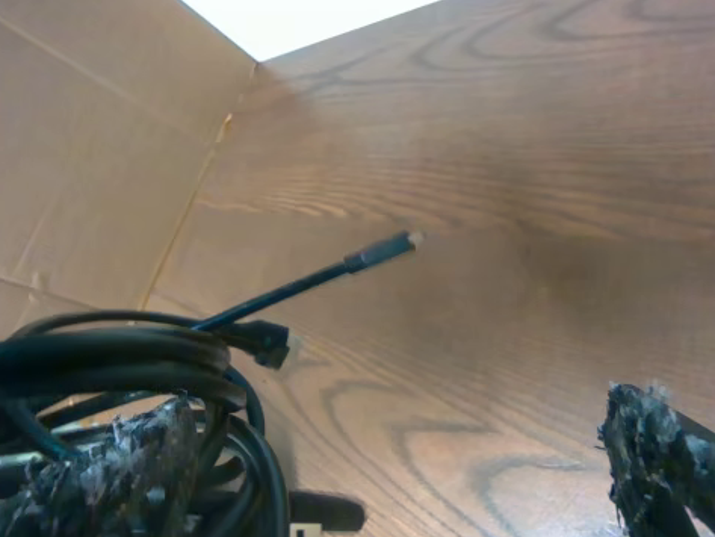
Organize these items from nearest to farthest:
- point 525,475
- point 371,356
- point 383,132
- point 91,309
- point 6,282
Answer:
point 525,475 < point 371,356 < point 383,132 < point 6,282 < point 91,309

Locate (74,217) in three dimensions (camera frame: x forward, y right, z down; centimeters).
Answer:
(91.2, -50.8, -9.3)

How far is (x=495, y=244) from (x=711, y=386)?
21.8cm

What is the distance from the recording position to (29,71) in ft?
2.755

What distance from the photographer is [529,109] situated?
1.671ft

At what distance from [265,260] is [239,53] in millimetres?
551

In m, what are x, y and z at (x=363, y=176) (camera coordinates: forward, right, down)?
(0.667, 0.010, -0.125)

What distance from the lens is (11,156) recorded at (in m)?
0.840

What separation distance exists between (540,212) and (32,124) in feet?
2.765

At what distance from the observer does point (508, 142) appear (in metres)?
0.512

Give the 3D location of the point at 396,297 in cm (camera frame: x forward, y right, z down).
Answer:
(54.1, 4.4, 3.2)

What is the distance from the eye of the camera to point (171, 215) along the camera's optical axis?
1022 millimetres

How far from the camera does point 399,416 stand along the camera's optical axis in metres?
0.479

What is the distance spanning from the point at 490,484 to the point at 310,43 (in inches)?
33.13

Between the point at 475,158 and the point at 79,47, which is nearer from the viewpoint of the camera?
the point at 475,158

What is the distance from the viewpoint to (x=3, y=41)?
0.812 metres

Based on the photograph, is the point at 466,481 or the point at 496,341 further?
the point at 496,341

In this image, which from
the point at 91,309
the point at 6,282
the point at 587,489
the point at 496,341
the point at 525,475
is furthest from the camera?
the point at 91,309

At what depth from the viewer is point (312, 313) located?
0.632 meters

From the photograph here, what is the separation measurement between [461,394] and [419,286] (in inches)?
5.07

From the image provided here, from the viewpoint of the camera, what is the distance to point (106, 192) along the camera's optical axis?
3.088ft

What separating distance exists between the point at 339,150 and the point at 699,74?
18.23 inches
